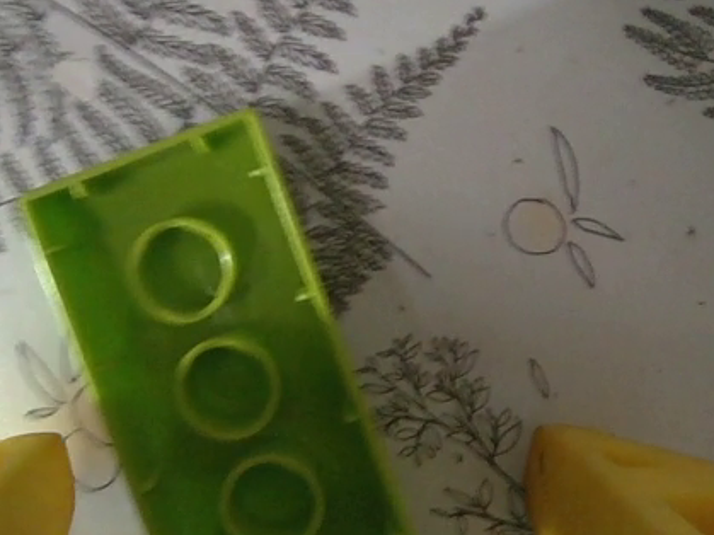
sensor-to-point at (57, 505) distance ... 89 mm
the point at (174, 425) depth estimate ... 91 mm
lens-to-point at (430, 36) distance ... 91 mm
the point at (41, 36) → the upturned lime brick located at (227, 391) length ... 57 mm
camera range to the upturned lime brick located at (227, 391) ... 90 mm
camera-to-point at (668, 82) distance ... 93 mm
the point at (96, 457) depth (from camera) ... 97 mm
